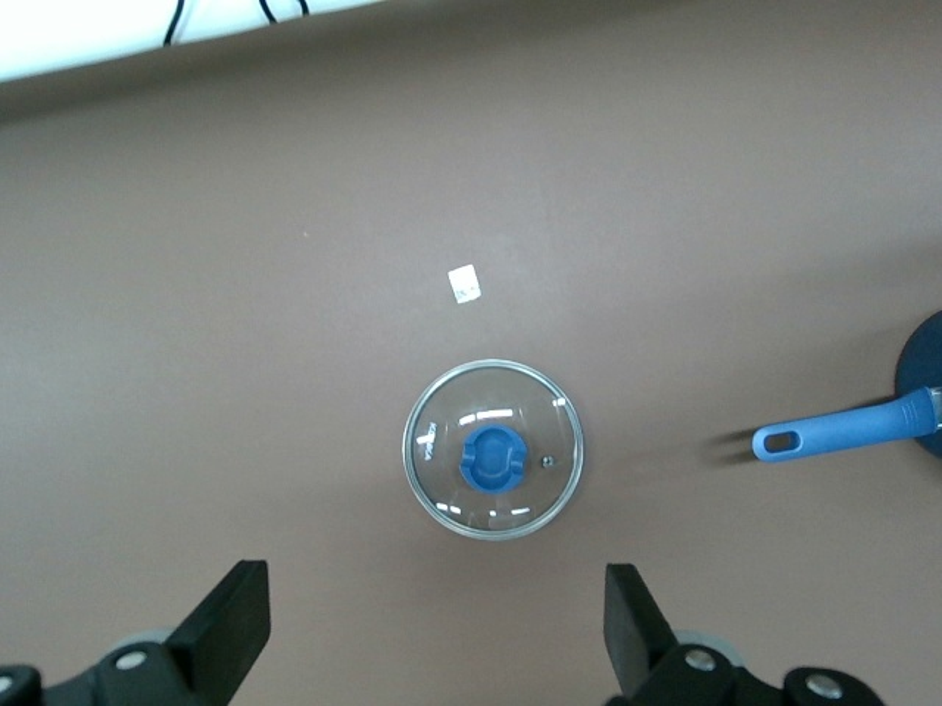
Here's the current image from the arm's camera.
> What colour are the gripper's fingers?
Black.
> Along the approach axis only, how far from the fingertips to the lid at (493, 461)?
0.353 metres
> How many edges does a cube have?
A cube has 12 edges.
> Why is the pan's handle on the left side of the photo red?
It's blue, and on the right.
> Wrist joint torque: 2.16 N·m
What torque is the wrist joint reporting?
The wrist joint torque reads 2.16 N·m.
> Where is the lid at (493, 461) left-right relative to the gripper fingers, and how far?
0.026 metres to the right
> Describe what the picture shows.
A clear round lid with a blue knob lies on a plain brownish-grey surface between two black gripper fingers, with a small white tag beyond it and a blue-handled pan partly in view on the right.
